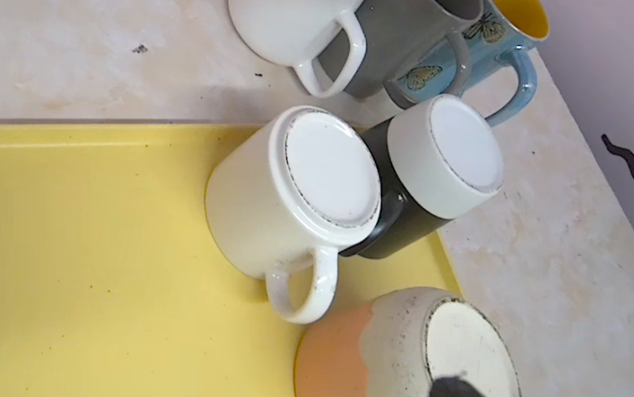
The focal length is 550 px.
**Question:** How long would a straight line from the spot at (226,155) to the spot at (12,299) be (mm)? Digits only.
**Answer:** 174

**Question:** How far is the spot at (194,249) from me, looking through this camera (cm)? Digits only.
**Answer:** 35.0

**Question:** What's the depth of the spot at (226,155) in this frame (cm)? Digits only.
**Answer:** 39.2

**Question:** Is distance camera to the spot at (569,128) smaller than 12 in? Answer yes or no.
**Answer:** No.

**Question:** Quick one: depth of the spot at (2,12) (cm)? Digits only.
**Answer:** 31.5

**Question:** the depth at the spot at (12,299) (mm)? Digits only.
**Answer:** 268

